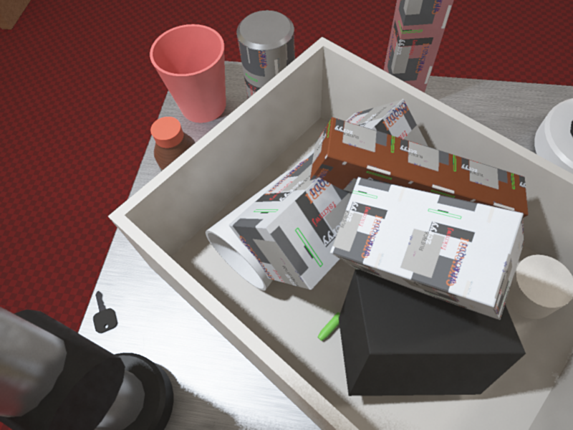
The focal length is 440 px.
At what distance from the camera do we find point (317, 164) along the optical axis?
36.4cm

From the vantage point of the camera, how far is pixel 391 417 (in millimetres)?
412

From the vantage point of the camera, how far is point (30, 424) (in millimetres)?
256

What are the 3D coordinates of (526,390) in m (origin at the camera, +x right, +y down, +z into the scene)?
(0.227, 0.166, 0.418)

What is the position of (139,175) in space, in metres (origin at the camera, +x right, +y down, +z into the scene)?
(-0.187, -0.050, 0.562)

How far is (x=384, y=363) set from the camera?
0.342 meters

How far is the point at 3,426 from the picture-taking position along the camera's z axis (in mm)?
985

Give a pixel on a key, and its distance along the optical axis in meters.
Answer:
(104, 316), 0.471 meters

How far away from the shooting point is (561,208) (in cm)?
41.8

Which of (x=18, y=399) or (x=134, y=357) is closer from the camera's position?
(x=18, y=399)

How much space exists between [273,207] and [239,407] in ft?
0.657

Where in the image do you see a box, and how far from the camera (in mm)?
(411, 168), 358 mm

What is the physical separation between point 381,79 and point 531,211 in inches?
7.99

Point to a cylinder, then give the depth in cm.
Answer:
(539, 287), 42.6 cm

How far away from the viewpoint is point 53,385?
0.851 feet

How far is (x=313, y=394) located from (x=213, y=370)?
15.9cm

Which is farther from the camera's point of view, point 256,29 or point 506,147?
point 256,29

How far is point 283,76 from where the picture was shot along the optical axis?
0.469 metres

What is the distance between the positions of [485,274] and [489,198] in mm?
109
